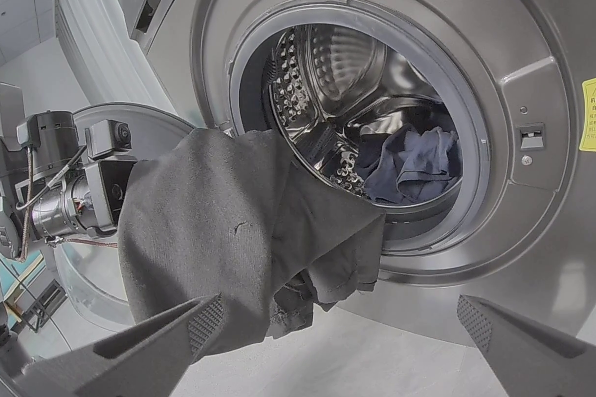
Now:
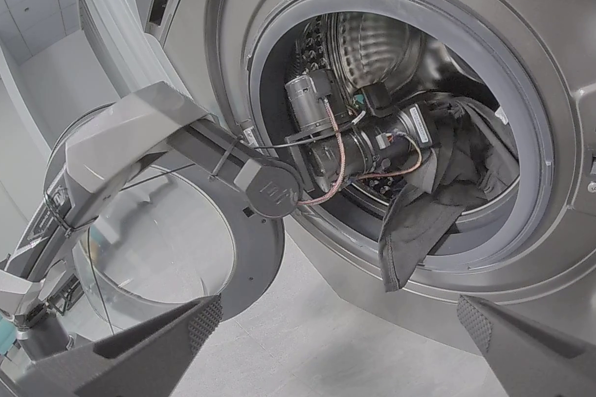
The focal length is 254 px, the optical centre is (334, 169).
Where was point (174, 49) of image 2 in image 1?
[158, 56]
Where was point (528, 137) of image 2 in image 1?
[465, 122]
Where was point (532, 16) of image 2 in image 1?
[460, 23]
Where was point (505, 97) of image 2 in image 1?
[444, 91]
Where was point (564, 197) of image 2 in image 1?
[503, 172]
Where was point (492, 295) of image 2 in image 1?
[455, 275]
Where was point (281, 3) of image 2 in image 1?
[261, 16]
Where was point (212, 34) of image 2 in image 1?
[197, 42]
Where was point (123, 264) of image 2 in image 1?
[103, 264]
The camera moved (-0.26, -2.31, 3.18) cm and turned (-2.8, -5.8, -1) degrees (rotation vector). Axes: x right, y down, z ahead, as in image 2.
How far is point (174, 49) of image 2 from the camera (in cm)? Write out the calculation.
In image 1: (158, 56)
Lens distortion: too large to triangulate
Depth by eye ≈ 31.8 cm
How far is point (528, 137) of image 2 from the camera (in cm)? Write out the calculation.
In image 1: (465, 122)
Lens distortion: too large to triangulate
Depth by eye ≈ 13.1 cm
